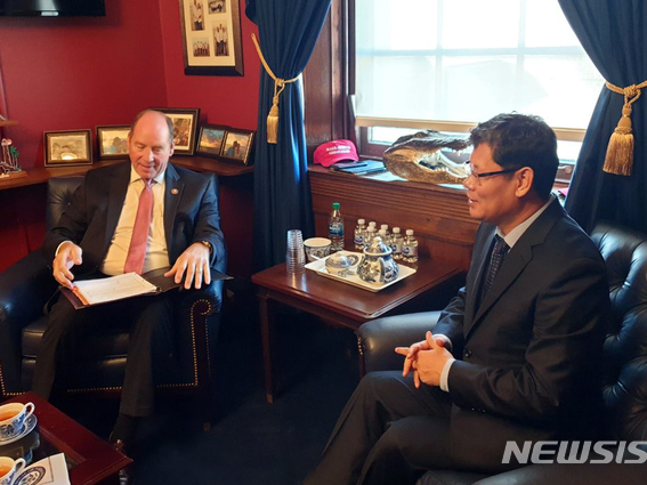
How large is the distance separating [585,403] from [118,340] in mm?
1572

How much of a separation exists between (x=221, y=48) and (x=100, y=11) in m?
0.62

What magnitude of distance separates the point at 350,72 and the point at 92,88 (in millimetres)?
1392

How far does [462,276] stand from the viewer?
2.48 m

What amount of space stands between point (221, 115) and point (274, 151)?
0.63 metres

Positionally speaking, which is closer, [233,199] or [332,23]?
[332,23]

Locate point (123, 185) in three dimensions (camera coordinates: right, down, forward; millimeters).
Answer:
(-822, -235, 2606)

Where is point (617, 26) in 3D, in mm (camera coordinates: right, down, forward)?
(880, -645, 1929)

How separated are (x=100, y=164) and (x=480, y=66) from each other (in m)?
1.93

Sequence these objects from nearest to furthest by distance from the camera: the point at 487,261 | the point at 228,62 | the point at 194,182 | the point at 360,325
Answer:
the point at 487,261
the point at 360,325
the point at 194,182
the point at 228,62

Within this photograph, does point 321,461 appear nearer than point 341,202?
Yes

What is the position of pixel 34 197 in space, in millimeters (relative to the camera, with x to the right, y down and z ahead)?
(-1467, -226, 3204)

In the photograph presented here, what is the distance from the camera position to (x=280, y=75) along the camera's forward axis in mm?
2854

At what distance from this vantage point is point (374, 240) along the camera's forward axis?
90.6 inches

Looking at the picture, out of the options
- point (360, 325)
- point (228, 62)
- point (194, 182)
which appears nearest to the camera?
point (360, 325)

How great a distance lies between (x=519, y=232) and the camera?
162cm

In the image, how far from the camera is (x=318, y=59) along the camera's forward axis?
116 inches

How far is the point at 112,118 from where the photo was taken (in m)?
3.46

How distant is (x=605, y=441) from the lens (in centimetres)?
156

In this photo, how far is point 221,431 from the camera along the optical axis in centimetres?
244

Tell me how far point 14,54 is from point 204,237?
4.70ft

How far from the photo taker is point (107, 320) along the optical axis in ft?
7.80
